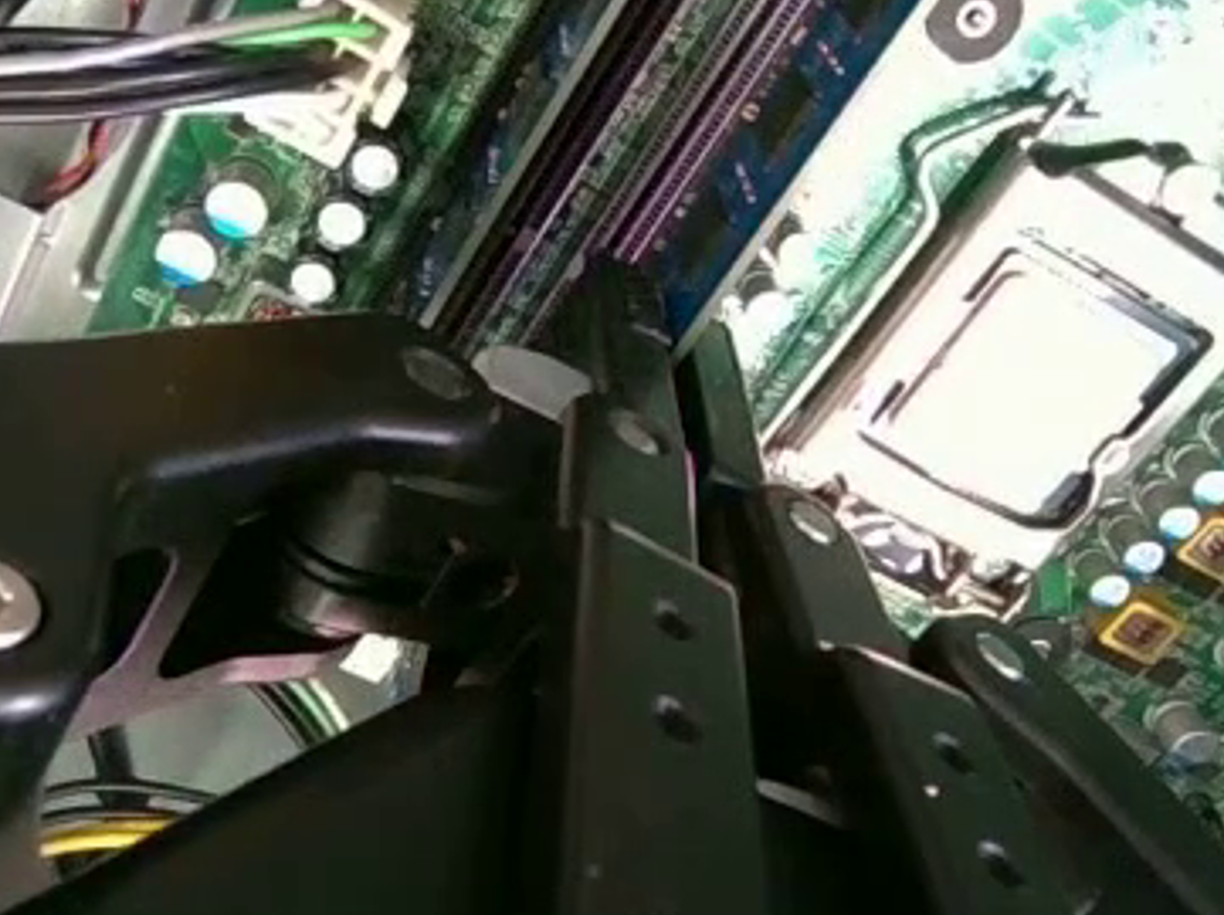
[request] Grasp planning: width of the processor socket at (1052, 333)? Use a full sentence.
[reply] Edge to edge, the processor socket at (1052, 333) spans 5.5 cm.
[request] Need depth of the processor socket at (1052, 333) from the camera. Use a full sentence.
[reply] The distance from the camera to the processor socket at (1052, 333) is 18.4 cm.
